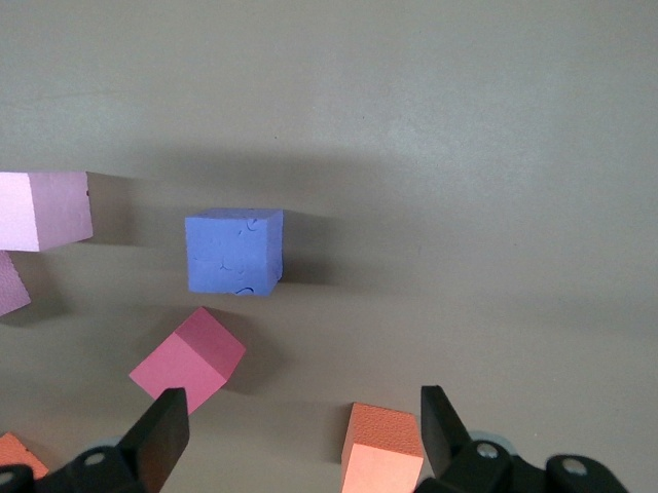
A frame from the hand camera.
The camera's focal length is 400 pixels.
Operator: lateral/vertical alignment correction for the orange block at <382, 451>
A. left 5.5 cm and down 12.6 cm B. right 5.5 cm and up 12.6 cm C. right 5.5 cm and down 12.6 cm D. left 5.5 cm and up 12.6 cm
Robot: C.
Operator: Work out how far the purple-blue block at <233, 243> is from the camera's viewpoint.
A. 41.8 cm B. 29.5 cm C. 83.8 cm D. 59.2 cm
Robot: B.
Operator: Where do I need to move, side to side and up and down, to be pointing at the purple-blue block at <233, 243>?
A. left 6.0 cm and up 4.7 cm B. left 6.0 cm and down 4.7 cm C. right 6.0 cm and down 4.7 cm D. right 6.0 cm and up 4.7 cm
Robot: A.
Operator: How far should I advance the hand so its fingertips are level with the orange block at <382, 451>?
A. 14.8 cm B. 8.5 cm
Robot: A.
Operator: I need to line up with the purple block at <14, 297>. How far sideways?
A. left 28.0 cm B. right 28.0 cm
Robot: A.
Operator: Determine how far the end effector tips are from the pink block at <197, 358>.
A. 18.4 cm B. 11.1 cm
Robot: A.
